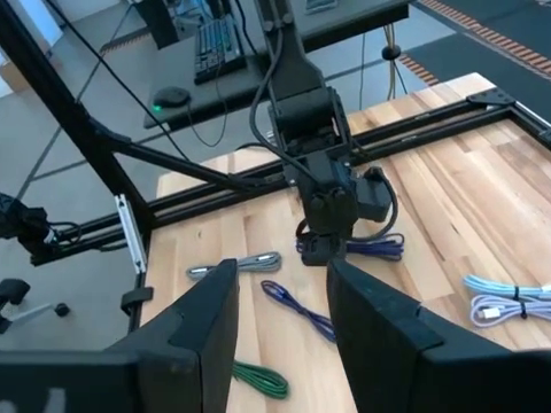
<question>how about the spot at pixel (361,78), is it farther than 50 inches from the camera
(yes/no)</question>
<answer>yes</answer>
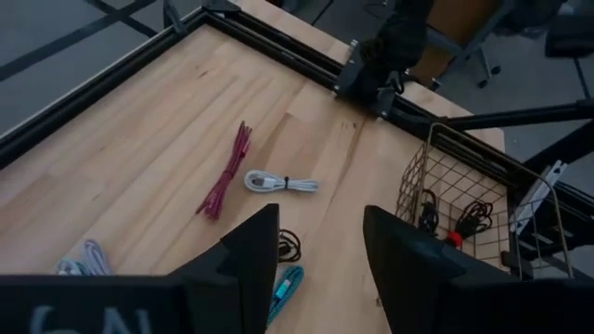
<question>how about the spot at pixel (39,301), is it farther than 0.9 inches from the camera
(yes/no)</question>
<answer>yes</answer>
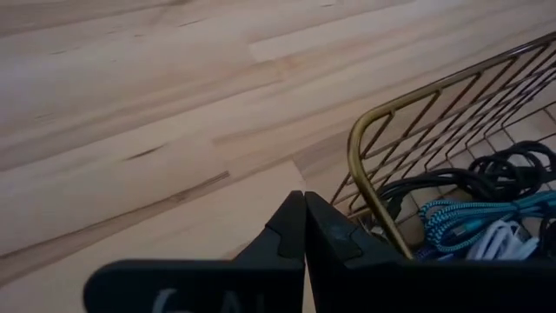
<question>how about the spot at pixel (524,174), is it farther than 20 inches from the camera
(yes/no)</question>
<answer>no</answer>
